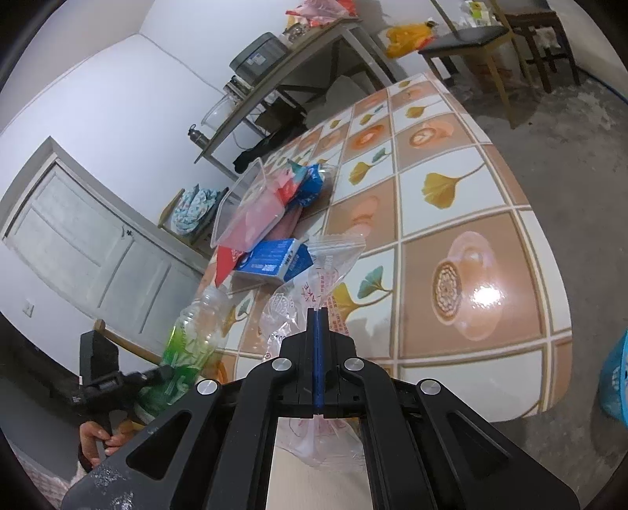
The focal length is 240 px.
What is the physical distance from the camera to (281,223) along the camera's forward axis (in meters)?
0.312

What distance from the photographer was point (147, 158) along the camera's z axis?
1413 mm

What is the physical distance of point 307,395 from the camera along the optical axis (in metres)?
0.069

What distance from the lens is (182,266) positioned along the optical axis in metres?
1.787

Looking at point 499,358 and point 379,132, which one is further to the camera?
point 379,132

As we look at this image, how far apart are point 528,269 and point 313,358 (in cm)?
13.0

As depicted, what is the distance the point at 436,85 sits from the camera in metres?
0.309

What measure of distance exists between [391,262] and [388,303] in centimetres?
3.5

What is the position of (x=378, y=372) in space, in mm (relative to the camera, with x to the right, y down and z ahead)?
(19, 38, 73)

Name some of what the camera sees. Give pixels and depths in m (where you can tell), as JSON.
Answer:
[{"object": "cluttered side table", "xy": [294, 59], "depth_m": 0.726}, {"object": "red packet", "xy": [224, 263], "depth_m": 0.347}, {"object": "crumpled clear plastic bag", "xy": [326, 267]}, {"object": "bottle", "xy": [192, 334]}, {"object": "clear container", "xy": [251, 208]}, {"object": "chair", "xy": [471, 39]}]

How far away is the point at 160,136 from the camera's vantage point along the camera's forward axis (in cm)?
150.9

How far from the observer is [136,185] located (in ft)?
4.401

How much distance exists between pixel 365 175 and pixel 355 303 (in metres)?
0.173

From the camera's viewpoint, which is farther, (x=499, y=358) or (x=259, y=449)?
(x=499, y=358)

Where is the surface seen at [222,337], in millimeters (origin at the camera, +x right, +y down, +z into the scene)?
(-139, 110, 305)

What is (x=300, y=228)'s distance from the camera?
0.321 meters

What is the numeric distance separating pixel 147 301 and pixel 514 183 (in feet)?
6.747
